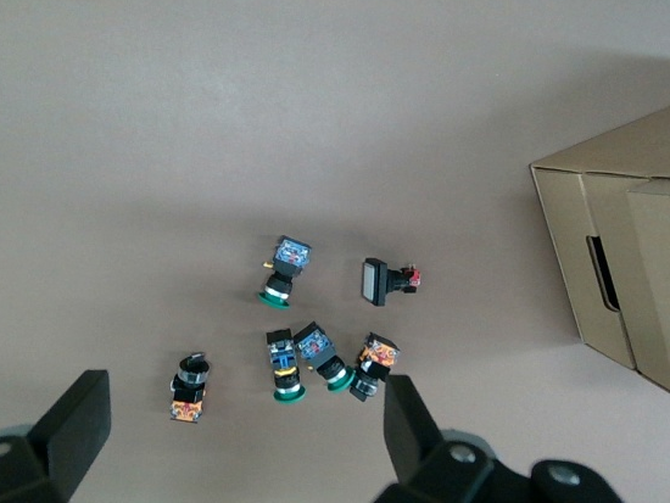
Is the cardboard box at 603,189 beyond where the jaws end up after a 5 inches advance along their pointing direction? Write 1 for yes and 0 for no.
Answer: 1
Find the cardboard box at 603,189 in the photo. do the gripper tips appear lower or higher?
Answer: Lower
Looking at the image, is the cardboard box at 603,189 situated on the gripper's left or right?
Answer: Right
